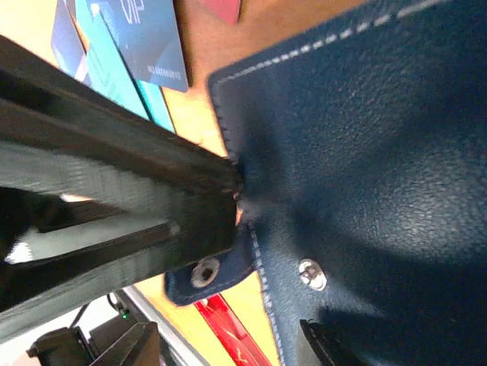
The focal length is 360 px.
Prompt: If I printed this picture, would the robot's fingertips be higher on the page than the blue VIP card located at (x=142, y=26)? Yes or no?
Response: No

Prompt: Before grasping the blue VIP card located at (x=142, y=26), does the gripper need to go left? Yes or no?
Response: Yes

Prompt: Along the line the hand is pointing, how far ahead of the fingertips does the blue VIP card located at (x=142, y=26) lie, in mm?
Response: 85 mm

